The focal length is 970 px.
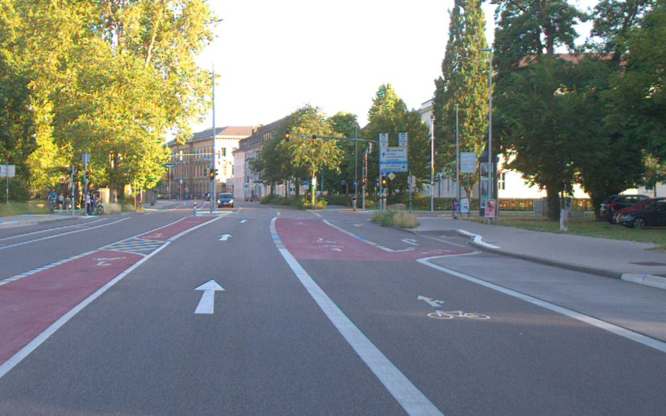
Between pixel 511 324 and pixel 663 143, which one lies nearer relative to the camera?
pixel 511 324

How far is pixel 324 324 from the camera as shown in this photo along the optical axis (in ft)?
36.9

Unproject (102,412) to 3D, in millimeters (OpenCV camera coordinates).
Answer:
(-1573, 1334, 6554)

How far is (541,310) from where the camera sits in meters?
13.2

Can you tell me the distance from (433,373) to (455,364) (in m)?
0.49

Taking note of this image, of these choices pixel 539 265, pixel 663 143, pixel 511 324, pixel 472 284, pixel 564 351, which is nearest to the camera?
pixel 564 351

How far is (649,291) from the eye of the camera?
53.8 ft

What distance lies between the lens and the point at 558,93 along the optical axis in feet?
172

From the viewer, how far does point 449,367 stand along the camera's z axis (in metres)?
8.75

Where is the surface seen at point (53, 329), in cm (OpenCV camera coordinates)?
(-301, 125, 1027)

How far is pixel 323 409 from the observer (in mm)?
6812

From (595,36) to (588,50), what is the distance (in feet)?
16.1

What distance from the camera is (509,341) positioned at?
10360 mm

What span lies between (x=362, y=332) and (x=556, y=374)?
107 inches

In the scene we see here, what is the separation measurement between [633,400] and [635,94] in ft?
67.9

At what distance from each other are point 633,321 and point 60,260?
14.1 m

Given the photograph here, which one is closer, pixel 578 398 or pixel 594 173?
pixel 578 398

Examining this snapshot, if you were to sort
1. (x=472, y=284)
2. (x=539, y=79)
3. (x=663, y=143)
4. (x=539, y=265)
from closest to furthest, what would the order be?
(x=472, y=284)
(x=539, y=265)
(x=663, y=143)
(x=539, y=79)

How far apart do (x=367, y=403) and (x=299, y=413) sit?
635 millimetres

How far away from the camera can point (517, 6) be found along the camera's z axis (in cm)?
6168

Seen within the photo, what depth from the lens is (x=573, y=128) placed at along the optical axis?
4919 cm

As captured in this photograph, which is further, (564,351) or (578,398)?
(564,351)

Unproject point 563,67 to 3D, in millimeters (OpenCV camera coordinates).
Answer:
(13271, -7773, 57293)
